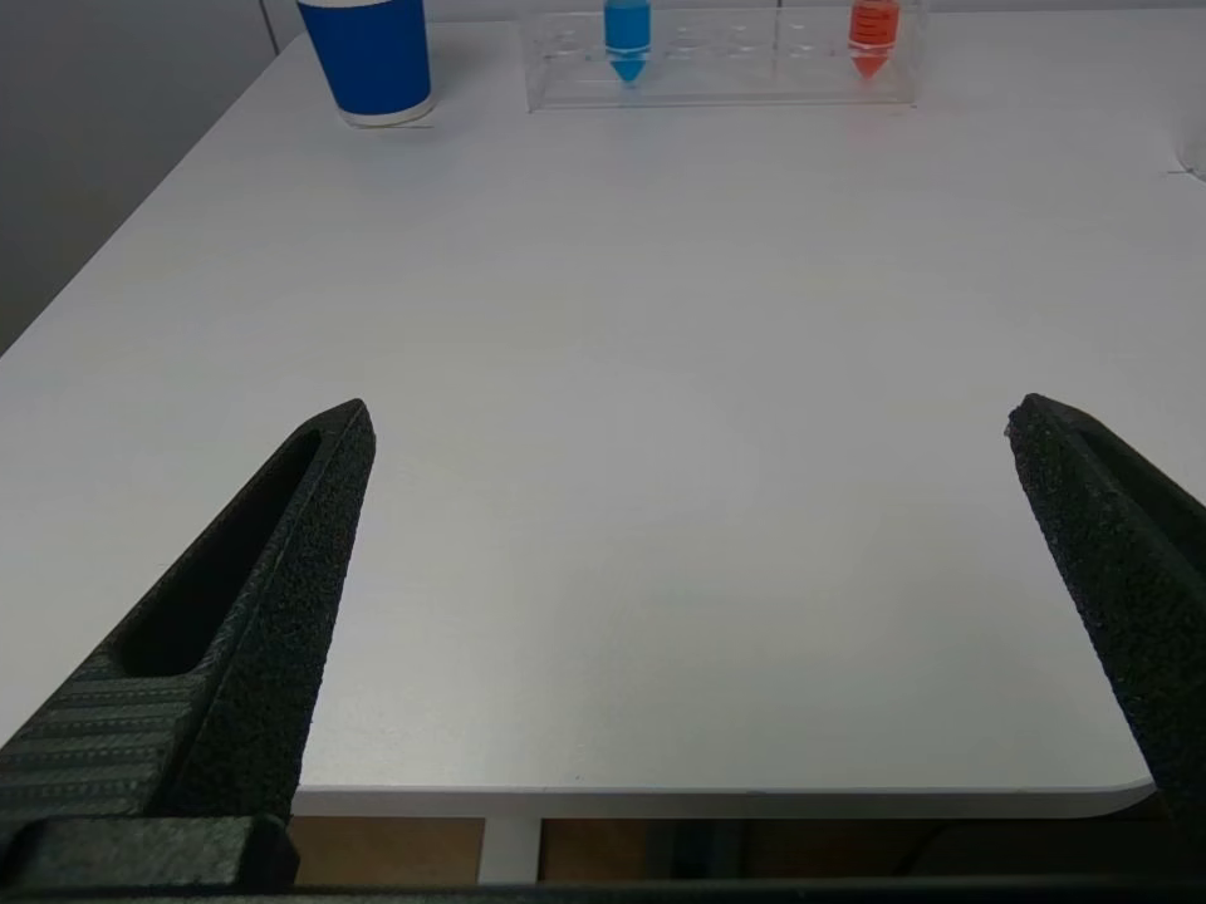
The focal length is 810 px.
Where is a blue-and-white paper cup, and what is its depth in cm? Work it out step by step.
Location: (386, 64)
Endpoints: (322, 65), (428, 54)
Size in pixels = sqrt((428 - 322)**2 + (65 - 54)**2) = 107 px
Real size ~ 6.1 cm
Depth = focal length * real size / size in pixels = 810 * 6.1 / 107 = 46.2 cm
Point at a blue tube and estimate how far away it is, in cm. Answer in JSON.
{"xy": [626, 60], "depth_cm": 49.4}
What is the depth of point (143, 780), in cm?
6.4
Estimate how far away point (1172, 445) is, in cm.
29.9
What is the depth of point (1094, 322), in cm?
34.9
